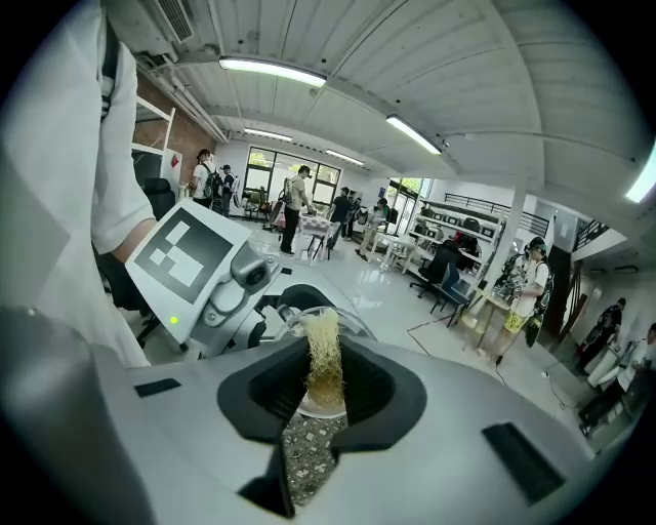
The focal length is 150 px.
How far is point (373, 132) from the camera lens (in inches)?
105.16

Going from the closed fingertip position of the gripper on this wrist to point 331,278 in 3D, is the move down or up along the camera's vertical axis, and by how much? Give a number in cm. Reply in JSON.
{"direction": "down", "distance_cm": 23.9}

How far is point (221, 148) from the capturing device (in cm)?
393.9

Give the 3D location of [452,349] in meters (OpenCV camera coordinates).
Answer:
(1.522, 1.066, 1.400)

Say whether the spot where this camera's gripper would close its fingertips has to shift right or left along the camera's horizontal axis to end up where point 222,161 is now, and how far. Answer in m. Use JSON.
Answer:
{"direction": "left", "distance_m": 3.459}

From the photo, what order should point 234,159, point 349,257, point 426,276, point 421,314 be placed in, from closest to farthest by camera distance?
1. point 421,314
2. point 426,276
3. point 349,257
4. point 234,159

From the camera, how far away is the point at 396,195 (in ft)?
16.95

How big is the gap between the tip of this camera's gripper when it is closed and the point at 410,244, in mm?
3535

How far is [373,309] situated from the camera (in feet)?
6.34

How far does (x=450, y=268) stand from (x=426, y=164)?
9.917 feet

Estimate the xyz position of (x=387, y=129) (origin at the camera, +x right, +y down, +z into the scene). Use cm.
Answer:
(120.9, -253.3, 236.0)

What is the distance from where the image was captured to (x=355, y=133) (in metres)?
2.95

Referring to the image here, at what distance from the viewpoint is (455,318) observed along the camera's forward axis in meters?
2.00

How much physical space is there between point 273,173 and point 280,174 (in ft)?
0.86

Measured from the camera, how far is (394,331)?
62.31 inches

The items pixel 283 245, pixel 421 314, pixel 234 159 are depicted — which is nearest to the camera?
pixel 421 314

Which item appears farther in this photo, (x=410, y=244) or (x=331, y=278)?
(x=410, y=244)

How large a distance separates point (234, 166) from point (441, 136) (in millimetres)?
5805

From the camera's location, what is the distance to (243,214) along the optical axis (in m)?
4.92

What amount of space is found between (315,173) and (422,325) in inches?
221.88

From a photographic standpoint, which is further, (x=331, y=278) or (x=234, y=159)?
(x=234, y=159)

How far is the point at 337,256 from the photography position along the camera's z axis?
355.2cm

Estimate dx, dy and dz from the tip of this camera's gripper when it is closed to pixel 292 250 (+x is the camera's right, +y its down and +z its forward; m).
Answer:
(-0.689, -0.257, 3.125)

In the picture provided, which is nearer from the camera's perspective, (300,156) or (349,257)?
(349,257)

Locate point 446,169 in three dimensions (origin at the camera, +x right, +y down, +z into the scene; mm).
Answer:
(2957, -2221, 2908)

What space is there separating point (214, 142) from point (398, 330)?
21.691 feet

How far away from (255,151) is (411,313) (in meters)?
6.35
